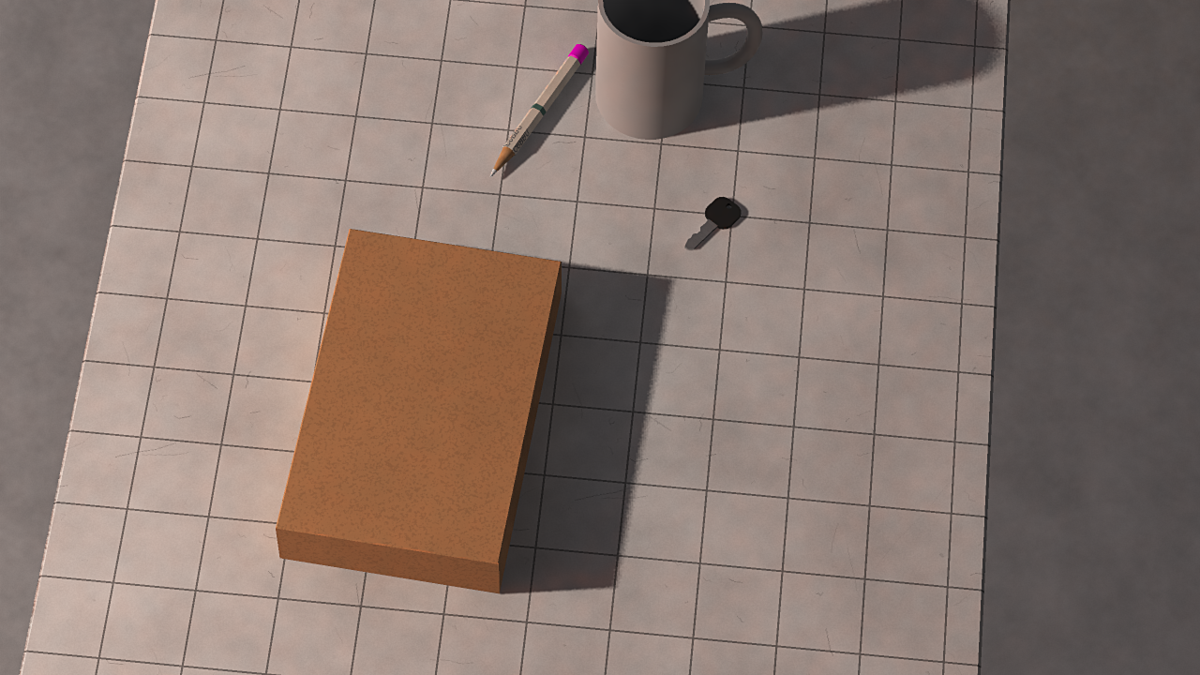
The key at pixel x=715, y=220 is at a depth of 7 feet.
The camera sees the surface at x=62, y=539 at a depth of 7 feet.
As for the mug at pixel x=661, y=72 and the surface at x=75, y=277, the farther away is the surface at x=75, y=277.
